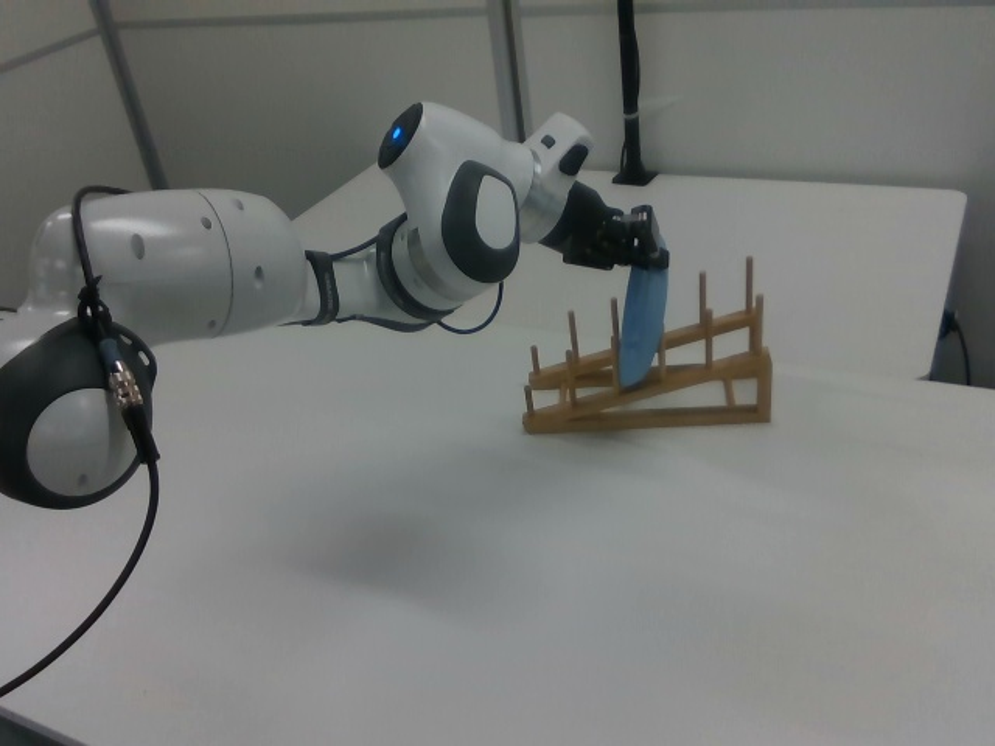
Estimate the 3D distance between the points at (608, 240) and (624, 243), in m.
0.03
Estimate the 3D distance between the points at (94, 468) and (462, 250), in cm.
36.9
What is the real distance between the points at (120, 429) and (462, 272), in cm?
34.6
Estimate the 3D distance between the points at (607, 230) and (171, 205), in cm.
47.8
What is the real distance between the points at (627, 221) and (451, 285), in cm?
23.2
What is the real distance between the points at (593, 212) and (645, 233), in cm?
6.4
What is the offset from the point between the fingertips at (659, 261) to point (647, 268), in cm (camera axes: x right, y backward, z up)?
-1.5, 0.5, -0.8
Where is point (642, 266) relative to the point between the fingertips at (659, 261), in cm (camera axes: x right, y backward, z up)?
-2.1, 1.0, -0.6
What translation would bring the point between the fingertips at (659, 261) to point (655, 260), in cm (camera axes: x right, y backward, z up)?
-1.0, 2.6, -0.1
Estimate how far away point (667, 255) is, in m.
1.05
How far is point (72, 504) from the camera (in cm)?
58.0
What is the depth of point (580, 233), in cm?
96.0
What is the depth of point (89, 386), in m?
0.56
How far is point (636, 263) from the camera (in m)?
1.05
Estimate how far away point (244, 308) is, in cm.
67.7
